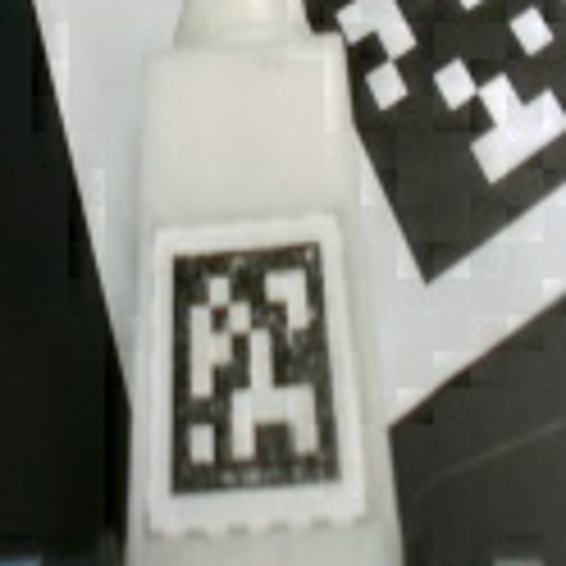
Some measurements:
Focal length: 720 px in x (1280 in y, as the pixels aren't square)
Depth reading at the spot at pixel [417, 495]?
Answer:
~117 mm
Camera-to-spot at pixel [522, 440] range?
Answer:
~120 mm
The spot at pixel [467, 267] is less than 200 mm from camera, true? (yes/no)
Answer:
yes
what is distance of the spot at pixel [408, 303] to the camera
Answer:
~129 mm
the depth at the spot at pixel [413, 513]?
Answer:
~116 mm
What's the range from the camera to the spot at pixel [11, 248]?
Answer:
~134 mm
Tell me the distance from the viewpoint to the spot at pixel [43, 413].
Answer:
~122 mm
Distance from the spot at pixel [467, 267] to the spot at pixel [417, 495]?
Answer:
~28 mm
